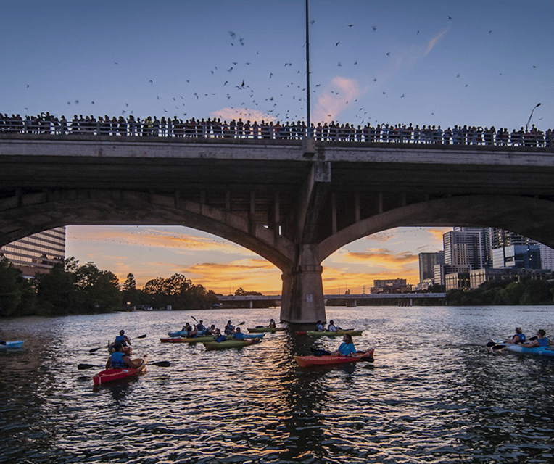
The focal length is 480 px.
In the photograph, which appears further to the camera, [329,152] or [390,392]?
[329,152]

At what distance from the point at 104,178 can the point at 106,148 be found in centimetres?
494

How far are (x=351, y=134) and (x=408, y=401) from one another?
21302mm

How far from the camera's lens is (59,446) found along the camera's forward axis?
9820 mm

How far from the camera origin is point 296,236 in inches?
1544

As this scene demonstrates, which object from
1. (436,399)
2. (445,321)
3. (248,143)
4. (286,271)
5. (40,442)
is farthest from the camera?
(445,321)

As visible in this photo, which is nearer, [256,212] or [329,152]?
[329,152]

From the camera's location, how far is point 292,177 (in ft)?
113

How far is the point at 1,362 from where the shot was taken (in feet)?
72.1

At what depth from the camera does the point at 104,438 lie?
10250mm

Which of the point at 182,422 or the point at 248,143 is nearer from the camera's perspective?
the point at 182,422

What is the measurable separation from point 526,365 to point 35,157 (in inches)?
1119

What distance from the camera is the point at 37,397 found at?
1437 cm

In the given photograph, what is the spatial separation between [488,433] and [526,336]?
3042cm

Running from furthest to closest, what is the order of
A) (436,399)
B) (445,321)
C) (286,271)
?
1. (445,321)
2. (286,271)
3. (436,399)

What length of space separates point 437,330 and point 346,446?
34.9 m

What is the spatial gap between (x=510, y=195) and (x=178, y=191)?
27413 mm

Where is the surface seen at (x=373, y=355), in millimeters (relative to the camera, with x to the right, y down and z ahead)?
(4291, 5522, 21266)

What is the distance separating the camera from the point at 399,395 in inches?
555

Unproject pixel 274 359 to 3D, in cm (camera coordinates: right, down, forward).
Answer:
(-12, 591, 2200)

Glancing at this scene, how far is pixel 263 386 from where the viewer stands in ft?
51.7

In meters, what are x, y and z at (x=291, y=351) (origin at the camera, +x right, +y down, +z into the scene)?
(0.77, 6.25, 24.78)

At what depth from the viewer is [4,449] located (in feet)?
31.3
